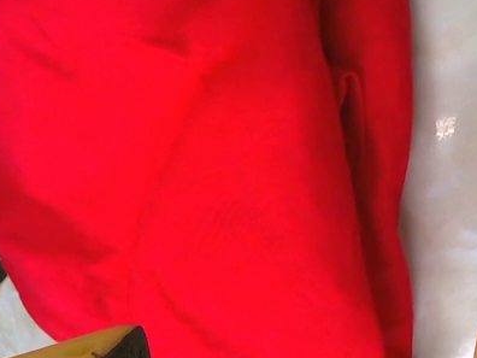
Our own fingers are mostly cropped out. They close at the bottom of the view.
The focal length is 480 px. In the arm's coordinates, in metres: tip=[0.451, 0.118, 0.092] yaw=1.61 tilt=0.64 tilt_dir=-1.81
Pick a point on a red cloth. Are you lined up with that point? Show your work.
Red cloth: pixel (234, 110)
Where the gripper would land if lowered vertically: (448, 222)
Gap right in the image ~ -0.060 m
Gap up in the image ~ 0.036 m
Image right, in the arm's axes = (cos(yaw), sin(yaw)) = (cos(1.61), sin(1.61)) = (-0.039, 0.999)
Image up, in the arm's axes = (-sin(yaw), cos(yaw)) = (-0.999, -0.039)
Move = gap right * image right + gap up * image up = -0.060 * (-0.039, 0.999) + 0.036 * (-0.999, -0.039) = (-0.034, -0.061) m
New position = tip + move = (0.451, 0.118) + (-0.034, -0.061) = (0.417, 0.057) m
Length of the move = sqrt((-0.034)**2 + (-0.061)**2) = 0.070 m
Lined up (within 0.02 m)? 0.070 >= 0.02, so no
